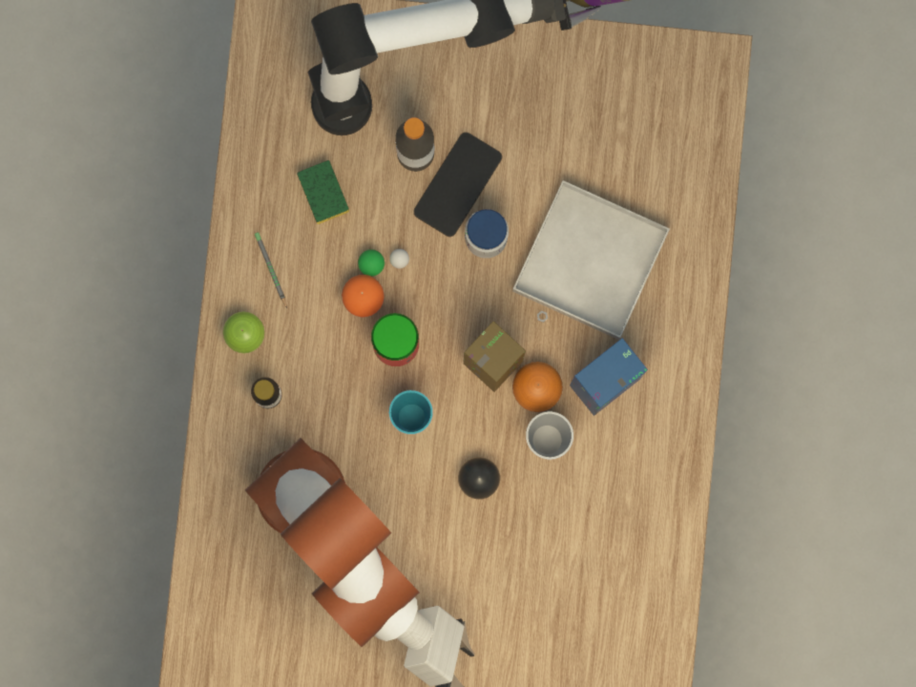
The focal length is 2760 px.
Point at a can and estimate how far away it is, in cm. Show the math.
Position in the image: (395, 340)
Edges: (395, 313), (395, 365)
Apparent span = 365 - 313 = 52 px
True span ~ 8.1 cm
Depth = focal length * true span / apparent span = 2760 * 8.1 / 52 = 429.9 cm
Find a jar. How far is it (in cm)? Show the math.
Position in the image: (486, 233)
Edges: (486, 209), (486, 258)
Apparent span = 258 - 209 = 49 px
True span ~ 7.7 cm
Depth = focal length * true span / apparent span = 2760 * 7.7 / 49 = 433.7 cm
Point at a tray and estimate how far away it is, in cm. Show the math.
Position in the image: (591, 260)
Edges: (565, 315), (616, 204)
Apparent span = sqrt((616 - 565)**2 + (315 - 204)**2) = 122 px
True span ~ 19.5 cm
Depth = focal length * true span / apparent span = 2760 * 19.5 / 122 = 441.1 cm
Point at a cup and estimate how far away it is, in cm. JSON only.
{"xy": [550, 435], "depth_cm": 435.0}
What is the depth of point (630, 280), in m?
4.376
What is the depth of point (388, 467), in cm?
434.8
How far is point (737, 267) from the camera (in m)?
5.118
